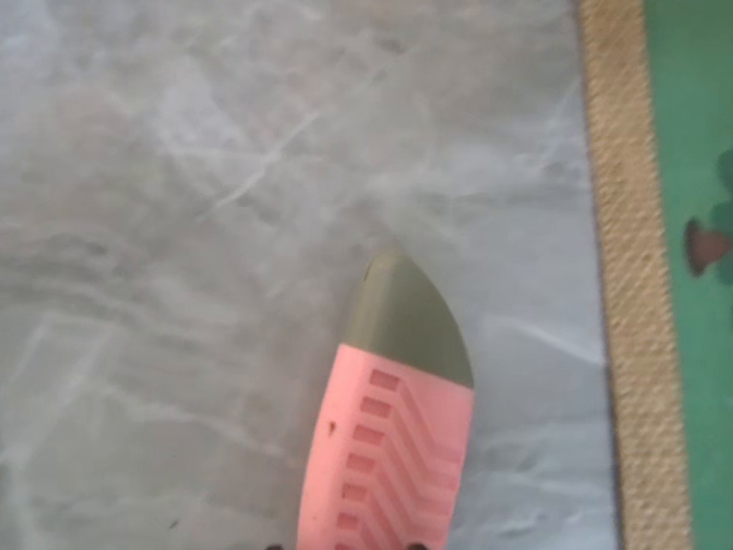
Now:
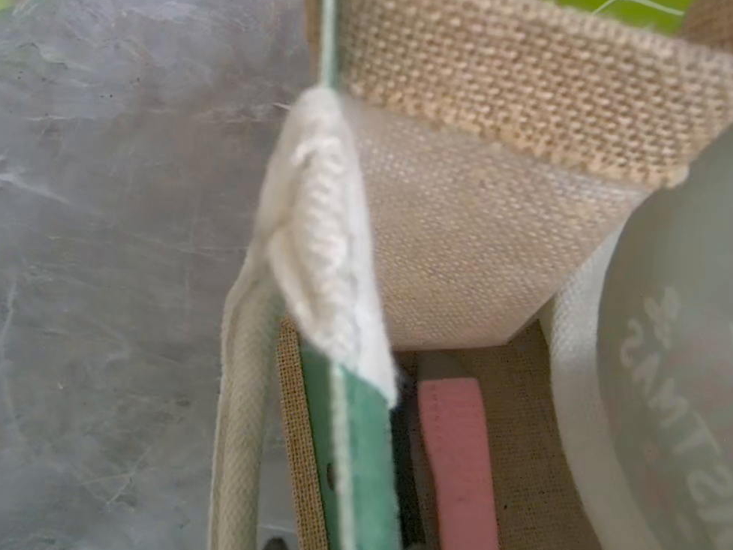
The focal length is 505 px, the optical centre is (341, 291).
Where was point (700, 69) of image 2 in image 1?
moved
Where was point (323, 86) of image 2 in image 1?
moved
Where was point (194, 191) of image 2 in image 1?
out of view
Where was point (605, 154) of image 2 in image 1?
moved
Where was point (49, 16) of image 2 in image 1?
out of view
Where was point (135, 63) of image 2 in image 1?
out of view
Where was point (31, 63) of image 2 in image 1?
out of view
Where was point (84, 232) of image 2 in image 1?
out of view
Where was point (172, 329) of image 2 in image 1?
out of view
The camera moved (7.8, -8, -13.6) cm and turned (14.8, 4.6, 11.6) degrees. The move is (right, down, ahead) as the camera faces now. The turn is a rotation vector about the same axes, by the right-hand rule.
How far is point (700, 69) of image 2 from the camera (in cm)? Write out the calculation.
Same point in image 1: it moved, so can't triangulate
Depth by eye ≈ 8.7 cm
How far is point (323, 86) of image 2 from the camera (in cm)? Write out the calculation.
Same point in image 1: it moved, so can't triangulate
Depth by eye ≈ 8.5 cm
